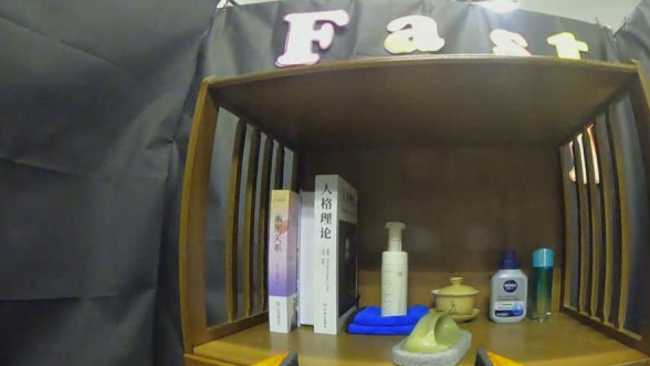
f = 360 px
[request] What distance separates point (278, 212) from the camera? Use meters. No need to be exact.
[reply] 0.52 m
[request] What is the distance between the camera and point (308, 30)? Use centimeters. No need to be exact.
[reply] 153 cm
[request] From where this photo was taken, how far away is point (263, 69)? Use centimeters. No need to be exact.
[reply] 147 cm
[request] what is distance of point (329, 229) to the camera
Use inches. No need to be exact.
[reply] 20 in
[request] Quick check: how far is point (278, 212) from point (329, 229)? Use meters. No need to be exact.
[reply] 0.08 m
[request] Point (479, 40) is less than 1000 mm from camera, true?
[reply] no
